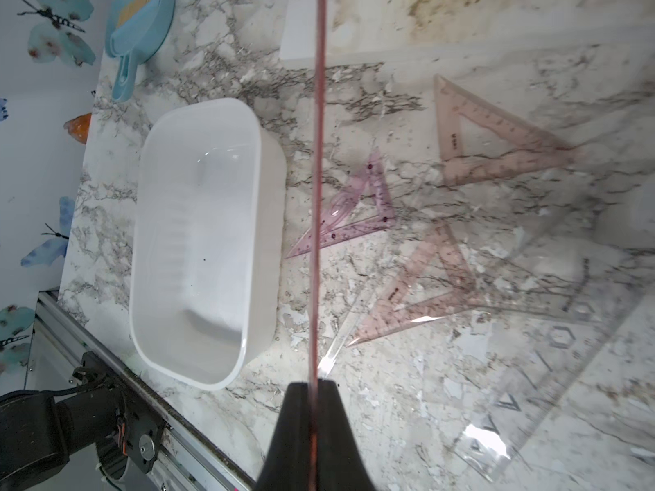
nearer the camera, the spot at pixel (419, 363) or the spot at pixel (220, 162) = The spot at pixel (419, 363).
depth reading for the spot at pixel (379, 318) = 9.6 inches.
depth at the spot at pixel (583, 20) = 7.4 inches.
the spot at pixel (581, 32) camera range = 7.5 inches.
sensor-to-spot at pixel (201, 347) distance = 11.6 inches.
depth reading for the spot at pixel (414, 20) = 9.0 inches.
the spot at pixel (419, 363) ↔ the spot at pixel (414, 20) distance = 10.2 inches.
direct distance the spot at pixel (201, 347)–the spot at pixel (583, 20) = 15.8 inches.
